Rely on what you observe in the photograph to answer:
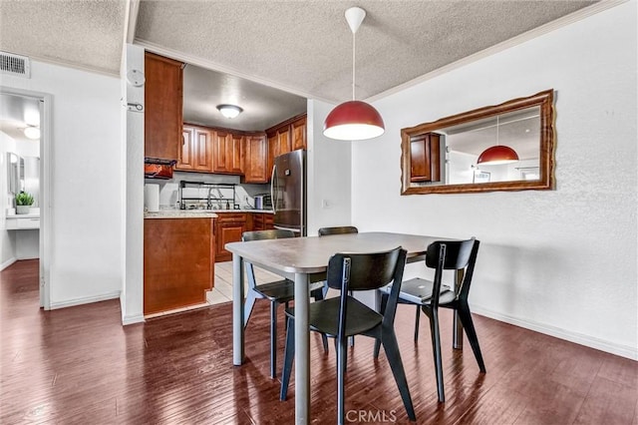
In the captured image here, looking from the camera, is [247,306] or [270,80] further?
[270,80]

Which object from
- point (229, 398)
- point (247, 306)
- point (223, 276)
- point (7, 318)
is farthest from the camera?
point (223, 276)

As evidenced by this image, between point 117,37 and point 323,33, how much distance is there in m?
1.75

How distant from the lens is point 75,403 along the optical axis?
1.47 metres

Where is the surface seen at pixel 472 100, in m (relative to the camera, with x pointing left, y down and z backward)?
(-1.50, -1.10, -2.84)

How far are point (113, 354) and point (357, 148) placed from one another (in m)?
3.43

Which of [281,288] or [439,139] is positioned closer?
[281,288]

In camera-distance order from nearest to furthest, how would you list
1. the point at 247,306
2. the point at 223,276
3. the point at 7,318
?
the point at 247,306
the point at 7,318
the point at 223,276

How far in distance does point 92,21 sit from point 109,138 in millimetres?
1147

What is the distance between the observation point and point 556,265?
2.30 meters

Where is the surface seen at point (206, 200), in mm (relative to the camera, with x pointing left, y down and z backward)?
(2127, -236, -5488)

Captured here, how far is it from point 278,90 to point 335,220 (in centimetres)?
184

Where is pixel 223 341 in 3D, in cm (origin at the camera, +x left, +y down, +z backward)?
(72, 97, -218)

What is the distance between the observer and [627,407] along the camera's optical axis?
1466 millimetres

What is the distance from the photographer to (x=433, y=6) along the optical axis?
2078mm

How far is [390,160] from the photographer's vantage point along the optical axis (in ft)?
11.9

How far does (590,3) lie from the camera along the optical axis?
2055 millimetres

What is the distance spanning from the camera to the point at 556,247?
2299mm

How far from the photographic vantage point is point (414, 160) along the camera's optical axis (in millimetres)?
3355

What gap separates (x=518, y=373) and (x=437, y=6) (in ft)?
8.22

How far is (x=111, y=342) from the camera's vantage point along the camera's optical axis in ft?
6.98

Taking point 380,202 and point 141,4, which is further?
point 380,202

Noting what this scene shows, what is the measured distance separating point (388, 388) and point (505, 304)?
1.63 meters
